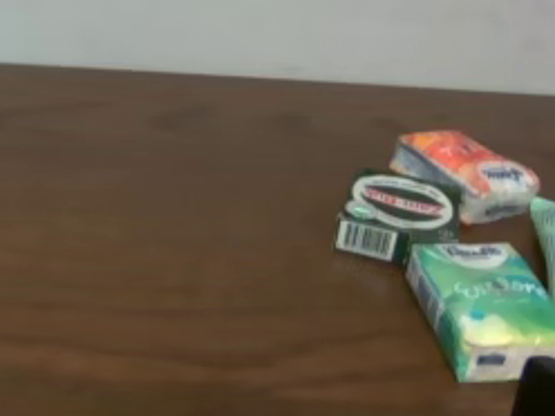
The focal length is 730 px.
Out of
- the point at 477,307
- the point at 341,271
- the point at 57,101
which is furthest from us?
the point at 57,101

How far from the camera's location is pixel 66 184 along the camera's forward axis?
1.448 feet

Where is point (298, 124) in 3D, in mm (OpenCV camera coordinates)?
(13, -63, 554)

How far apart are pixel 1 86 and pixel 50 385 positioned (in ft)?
1.040

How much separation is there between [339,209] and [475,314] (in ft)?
0.414

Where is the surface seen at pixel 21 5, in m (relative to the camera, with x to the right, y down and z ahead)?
(-0.207, -0.165, 0.559)

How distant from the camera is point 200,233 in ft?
1.374

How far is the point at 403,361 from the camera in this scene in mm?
360

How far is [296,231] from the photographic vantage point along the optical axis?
0.435 meters

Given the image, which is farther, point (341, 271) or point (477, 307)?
point (341, 271)

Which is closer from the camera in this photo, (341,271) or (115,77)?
(341,271)

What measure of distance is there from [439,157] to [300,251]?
4.33 inches

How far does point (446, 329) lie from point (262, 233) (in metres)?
0.116

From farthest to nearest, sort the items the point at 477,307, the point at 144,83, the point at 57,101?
the point at 144,83 > the point at 57,101 > the point at 477,307

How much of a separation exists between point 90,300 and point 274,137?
21.6 centimetres

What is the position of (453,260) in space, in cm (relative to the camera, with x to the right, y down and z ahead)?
(8.5, 2.6, 39.1)

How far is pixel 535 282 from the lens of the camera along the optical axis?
1.262 ft

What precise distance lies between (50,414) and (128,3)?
0.372 meters

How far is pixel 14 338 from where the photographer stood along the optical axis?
328mm

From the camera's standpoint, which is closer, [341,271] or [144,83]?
[341,271]

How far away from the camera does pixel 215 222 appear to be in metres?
0.432

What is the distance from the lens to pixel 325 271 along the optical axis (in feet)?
1.340

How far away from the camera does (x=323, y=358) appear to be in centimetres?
35.2
